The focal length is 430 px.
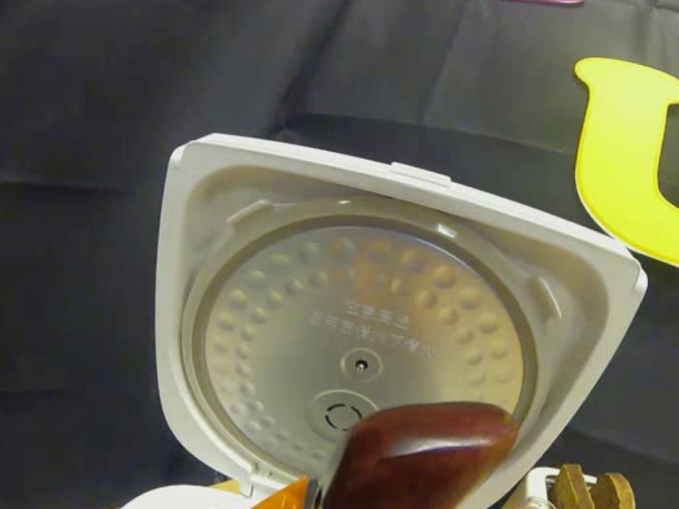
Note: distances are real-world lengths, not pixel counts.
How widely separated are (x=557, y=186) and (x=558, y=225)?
1.424 feet

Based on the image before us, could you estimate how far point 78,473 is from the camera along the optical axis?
739 millimetres

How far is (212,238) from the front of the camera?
0.184 m

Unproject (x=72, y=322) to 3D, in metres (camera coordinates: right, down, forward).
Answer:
(-0.559, 0.144, 0.736)

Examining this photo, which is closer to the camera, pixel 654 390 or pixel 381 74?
pixel 654 390

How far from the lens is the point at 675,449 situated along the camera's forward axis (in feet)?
1.206

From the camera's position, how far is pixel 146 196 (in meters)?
0.820

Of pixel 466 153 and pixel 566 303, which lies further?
pixel 466 153

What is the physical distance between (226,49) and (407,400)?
826 mm

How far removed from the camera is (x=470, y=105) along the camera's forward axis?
58.6cm

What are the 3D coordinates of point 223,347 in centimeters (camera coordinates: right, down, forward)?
(-5.9, 5.3, 20.3)

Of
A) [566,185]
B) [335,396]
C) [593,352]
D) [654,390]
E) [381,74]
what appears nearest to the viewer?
[593,352]

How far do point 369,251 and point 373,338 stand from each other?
4.7cm

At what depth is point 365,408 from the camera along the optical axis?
20.0 cm

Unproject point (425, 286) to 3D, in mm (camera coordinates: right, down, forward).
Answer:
(37, 15, 180)

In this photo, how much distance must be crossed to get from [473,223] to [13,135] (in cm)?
78.9

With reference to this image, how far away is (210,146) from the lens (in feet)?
0.547

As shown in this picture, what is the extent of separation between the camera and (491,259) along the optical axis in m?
0.171

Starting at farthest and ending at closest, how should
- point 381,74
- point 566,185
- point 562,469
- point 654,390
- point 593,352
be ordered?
point 381,74 → point 566,185 → point 654,390 → point 562,469 → point 593,352

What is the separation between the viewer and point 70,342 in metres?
0.738

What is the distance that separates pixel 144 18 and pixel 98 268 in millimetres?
616

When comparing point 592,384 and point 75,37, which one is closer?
point 592,384

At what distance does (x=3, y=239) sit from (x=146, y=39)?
0.531 meters
